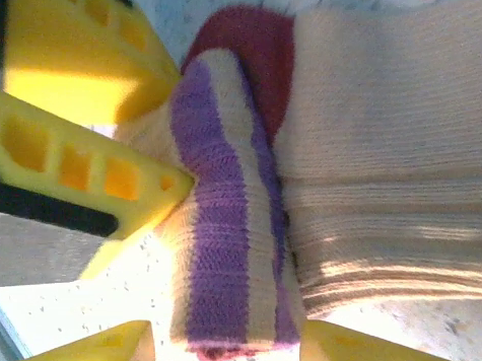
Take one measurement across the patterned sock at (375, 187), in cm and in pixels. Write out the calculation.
Real span ≈ 8.1 cm
Opposite edges: (366, 13), (381, 298)
Apparent span = sqrt((381 - 366)^2 + (298 - 13)^2) = 285 px
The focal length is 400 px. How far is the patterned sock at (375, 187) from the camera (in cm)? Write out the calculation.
Depth = focal length * real span / apparent span = 400 * 8.1 / 285 = 11.4 cm
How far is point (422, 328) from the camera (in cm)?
11.4
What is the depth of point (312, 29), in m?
0.117
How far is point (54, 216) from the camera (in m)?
0.078
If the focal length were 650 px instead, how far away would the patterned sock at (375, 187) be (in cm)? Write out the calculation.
Depth = focal length * real span / apparent span = 650 * 8.1 / 285 = 18.5 cm
